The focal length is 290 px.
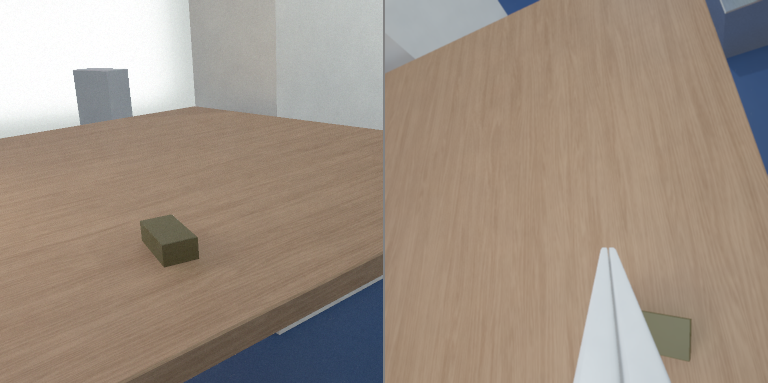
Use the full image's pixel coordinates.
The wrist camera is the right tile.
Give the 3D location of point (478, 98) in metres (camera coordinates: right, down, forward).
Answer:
(-0.218, -0.208, 0.653)

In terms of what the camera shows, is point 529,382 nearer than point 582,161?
Yes

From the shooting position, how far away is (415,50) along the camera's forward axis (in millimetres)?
958

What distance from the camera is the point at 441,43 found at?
108.8cm

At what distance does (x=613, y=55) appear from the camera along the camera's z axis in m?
0.543

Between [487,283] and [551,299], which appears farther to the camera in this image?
[487,283]

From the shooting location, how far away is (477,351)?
1.426 ft

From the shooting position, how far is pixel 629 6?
57.3 cm

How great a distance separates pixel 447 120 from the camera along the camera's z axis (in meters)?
0.670

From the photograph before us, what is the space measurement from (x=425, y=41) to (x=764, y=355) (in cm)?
122.2

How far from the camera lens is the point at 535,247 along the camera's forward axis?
46.0 cm

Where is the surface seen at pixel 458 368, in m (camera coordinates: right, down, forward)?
(-0.176, 0.265, 0.436)

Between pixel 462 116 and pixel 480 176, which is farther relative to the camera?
pixel 462 116

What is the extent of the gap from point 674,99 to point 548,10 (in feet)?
1.345

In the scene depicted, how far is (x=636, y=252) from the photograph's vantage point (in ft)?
1.302

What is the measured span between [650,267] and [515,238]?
0.223 metres

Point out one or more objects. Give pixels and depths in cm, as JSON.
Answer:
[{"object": "block", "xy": [670, 334], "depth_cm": 32.3}]

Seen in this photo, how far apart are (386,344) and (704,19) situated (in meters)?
0.777
